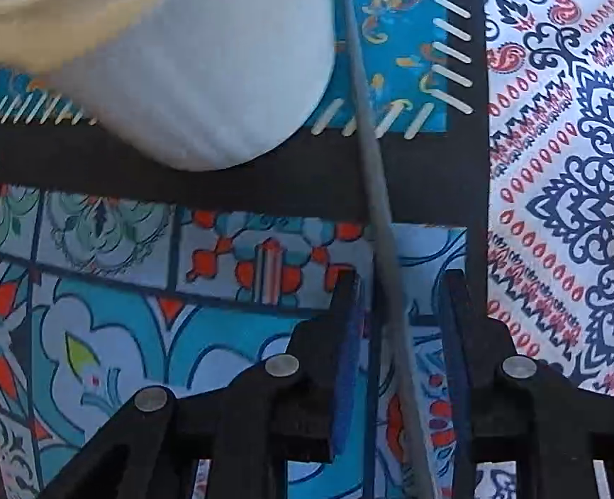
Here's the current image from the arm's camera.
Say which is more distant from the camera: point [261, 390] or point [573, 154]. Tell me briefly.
Point [573, 154], I'd say.
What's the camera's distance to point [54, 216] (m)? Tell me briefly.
Depth: 0.148 m.
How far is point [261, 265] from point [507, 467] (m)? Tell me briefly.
Roughly 0.100 m in a straight line.
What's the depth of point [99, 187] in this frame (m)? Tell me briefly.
Approximately 0.145 m.
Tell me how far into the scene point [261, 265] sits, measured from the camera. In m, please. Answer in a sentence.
The camera is 0.133 m from point [261, 265].
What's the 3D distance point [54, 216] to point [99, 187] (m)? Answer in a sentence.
My estimate is 0.025 m.
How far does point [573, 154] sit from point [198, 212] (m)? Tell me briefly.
About 0.126 m apart.
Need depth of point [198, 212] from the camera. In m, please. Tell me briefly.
0.138 m.
